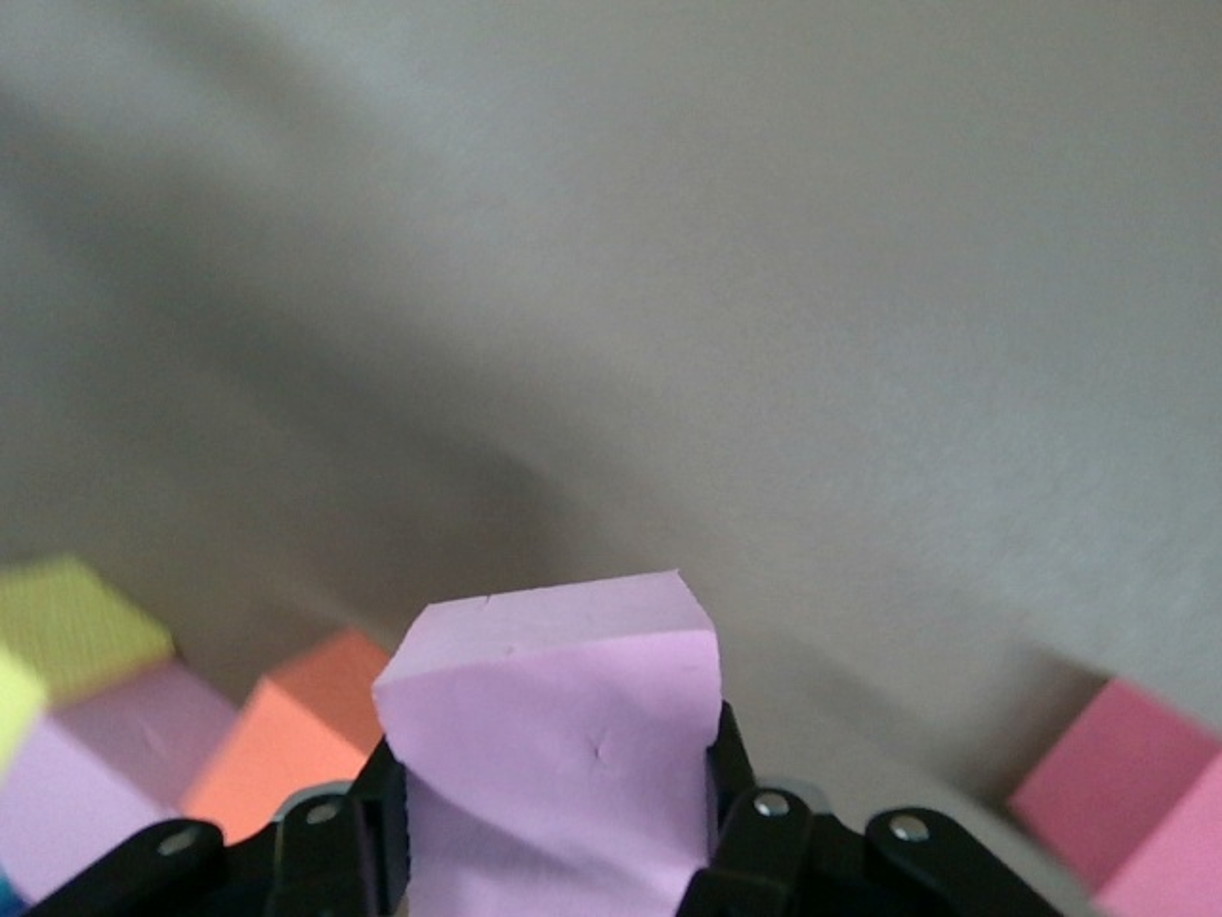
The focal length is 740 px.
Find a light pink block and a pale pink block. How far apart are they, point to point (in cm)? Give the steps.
Light pink block: pixel (1127, 778), depth ≈ 23.3 cm
Pale pink block: pixel (548, 715), depth ≈ 12.6 cm
Difference in the image plane ≈ 18.3 cm
Depth difference = 23.3 - 12.6 = 10.7 cm
Total distance = sqrt(difference in the image plane^2 + depth difference^2) = sqrt(18.3^2 + 10.7^2) = 21.2 cm
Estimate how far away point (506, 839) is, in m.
0.126
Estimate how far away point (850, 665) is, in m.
0.273
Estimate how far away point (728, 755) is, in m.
0.131
